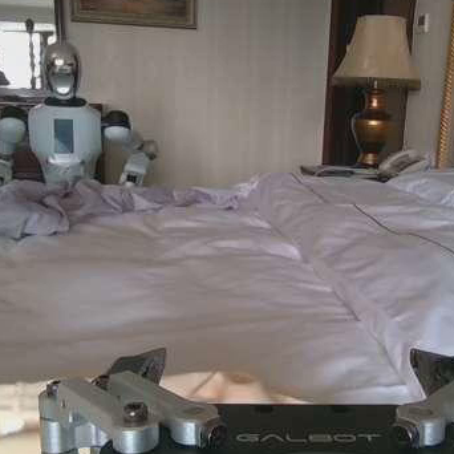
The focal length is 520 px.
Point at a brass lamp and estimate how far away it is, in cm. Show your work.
Location: (378, 63)
Endpoints: (361, 16), (388, 133)
Span in the image = √((388 - 361)² + (133 - 16)²) = 120 px
True span ≈ 56.8 cm
Depth = focal length · true span / span in the image = 520 · 56.8 / 120 = 246.1 cm
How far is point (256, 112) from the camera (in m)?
3.753
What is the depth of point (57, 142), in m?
2.099
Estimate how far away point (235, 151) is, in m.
3.796
